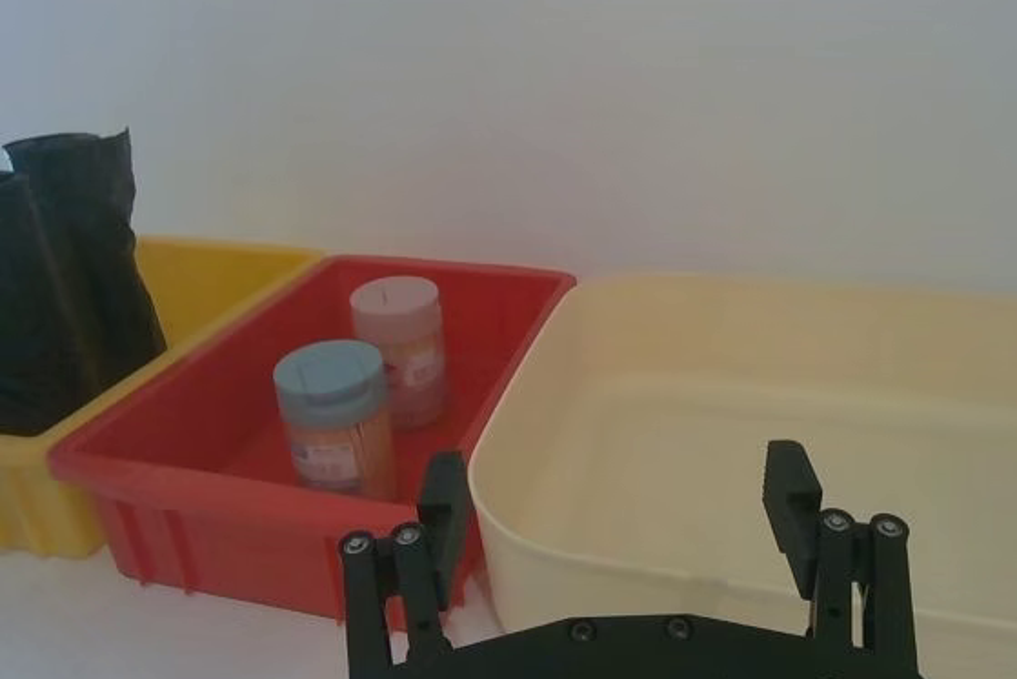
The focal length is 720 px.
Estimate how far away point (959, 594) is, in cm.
31.6
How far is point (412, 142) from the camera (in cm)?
51.4
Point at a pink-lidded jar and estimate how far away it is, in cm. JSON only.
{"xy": [397, 306], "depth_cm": 38.6}
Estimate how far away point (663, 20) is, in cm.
43.6
